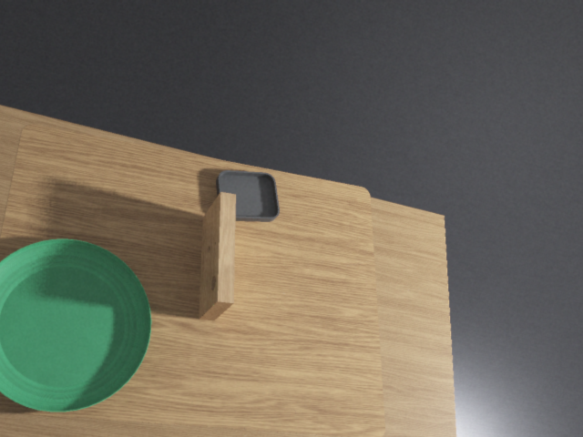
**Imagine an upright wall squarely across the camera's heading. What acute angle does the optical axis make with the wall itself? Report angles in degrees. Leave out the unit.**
33

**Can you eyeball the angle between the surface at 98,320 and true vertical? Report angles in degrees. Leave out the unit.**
90

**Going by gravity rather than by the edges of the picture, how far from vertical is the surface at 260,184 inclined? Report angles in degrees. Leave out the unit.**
90

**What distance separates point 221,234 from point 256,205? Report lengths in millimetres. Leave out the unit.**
166

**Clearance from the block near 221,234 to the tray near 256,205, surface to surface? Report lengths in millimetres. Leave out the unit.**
9

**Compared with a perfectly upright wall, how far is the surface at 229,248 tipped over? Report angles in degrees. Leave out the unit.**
90

